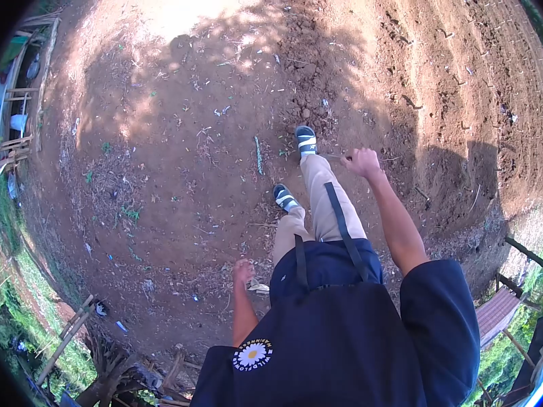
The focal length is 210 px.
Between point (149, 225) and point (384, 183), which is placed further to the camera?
point (149, 225)

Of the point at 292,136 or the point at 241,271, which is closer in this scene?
the point at 241,271

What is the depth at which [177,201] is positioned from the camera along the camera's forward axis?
4.525ft

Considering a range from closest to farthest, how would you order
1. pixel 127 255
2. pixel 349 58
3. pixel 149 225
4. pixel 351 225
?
1. pixel 351 225
2. pixel 349 58
3. pixel 149 225
4. pixel 127 255

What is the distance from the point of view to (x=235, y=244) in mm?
1554

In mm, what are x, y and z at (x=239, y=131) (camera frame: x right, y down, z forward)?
(-214, -465, 1287)

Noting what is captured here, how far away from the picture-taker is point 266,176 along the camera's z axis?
54.67 inches

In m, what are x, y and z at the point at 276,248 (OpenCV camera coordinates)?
(0.019, 0.164, 0.753)

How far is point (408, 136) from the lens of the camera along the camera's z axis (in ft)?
3.761

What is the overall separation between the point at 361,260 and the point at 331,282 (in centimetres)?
10.0

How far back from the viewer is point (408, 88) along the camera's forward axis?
1046 millimetres

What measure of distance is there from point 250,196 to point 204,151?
17.45 inches

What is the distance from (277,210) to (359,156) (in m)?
0.966

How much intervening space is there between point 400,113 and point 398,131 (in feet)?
0.440

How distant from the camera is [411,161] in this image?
1144mm

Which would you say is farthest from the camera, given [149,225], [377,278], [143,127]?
[149,225]

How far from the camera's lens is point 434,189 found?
49.71 inches

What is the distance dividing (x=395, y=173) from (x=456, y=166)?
62.7cm

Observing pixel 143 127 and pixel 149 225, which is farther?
pixel 149 225

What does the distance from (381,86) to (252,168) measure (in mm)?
1097

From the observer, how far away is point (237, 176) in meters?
1.379

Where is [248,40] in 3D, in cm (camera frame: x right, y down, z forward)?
(-18.0, -113.6, 111.7)

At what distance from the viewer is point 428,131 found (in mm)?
1211
